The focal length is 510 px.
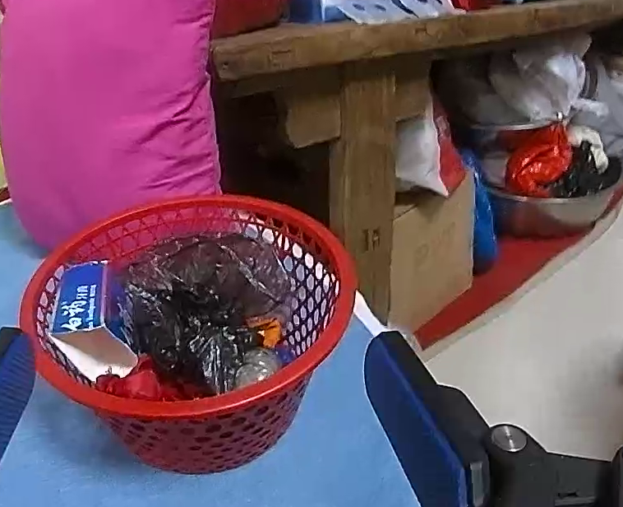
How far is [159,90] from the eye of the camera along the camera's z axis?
0.437 meters

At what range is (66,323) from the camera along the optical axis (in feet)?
0.996

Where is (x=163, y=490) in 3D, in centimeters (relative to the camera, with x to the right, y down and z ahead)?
(-10.4, 18.5, 34.7)

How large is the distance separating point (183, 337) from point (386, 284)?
0.581 metres

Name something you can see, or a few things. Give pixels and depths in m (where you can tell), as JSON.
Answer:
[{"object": "red mesh basket", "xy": [235, 428]}, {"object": "crumpled black plastic bag", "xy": [186, 314], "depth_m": 0.314}, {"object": "wooden bench", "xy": [417, 43], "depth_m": 0.646}, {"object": "floor", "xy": [565, 339], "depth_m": 1.046}, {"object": "pink cushion", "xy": [103, 91], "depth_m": 0.446}, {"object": "blue-and-white carton", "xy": [84, 301], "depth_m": 0.327}]

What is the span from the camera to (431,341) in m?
1.059

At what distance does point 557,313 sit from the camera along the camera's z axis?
1.117 meters

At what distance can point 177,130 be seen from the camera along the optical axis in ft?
1.501

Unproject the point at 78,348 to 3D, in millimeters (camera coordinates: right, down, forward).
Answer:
(-151, 67, 307)

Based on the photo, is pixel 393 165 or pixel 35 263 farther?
pixel 393 165

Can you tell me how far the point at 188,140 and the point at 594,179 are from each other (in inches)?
45.87

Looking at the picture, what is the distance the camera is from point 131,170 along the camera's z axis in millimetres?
465

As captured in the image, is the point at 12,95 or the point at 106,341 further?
the point at 12,95

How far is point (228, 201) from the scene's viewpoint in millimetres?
442

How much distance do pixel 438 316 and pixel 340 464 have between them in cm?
77.6

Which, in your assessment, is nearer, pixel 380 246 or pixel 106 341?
pixel 106 341

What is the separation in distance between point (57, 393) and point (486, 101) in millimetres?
1147

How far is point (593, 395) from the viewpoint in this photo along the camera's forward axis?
0.902m
